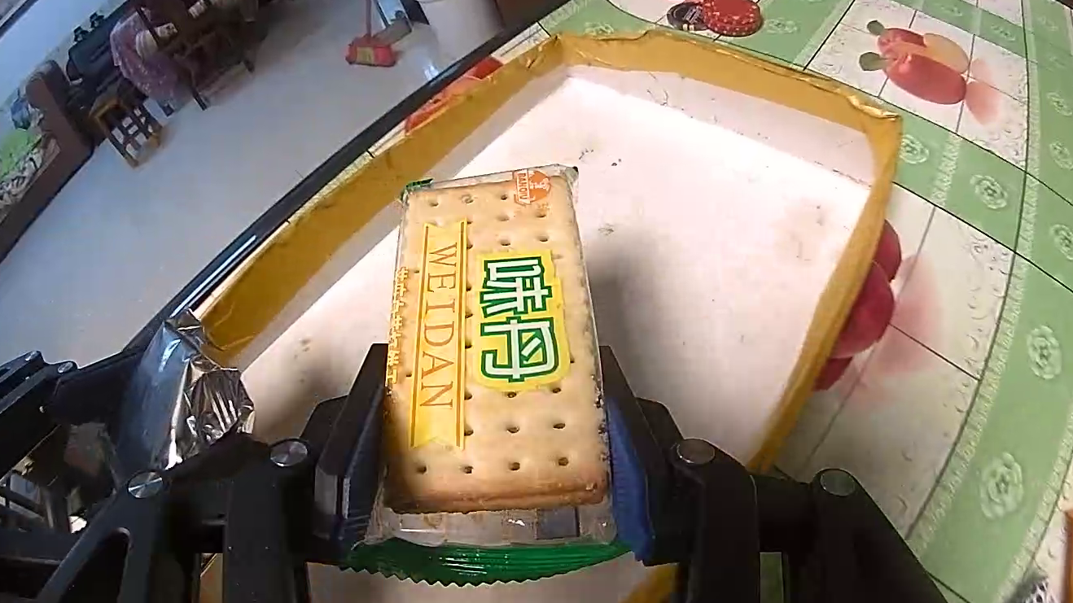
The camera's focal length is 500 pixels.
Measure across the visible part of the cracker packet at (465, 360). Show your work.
True size ~ 4.5 cm
Edges: (388, 363), (597, 355)
Size in pixels = sqrt((597 - 388)**2 + (363 - 355)**2) = 209 px
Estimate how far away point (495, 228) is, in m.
0.126
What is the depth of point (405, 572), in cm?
8.4
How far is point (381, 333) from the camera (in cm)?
20.4
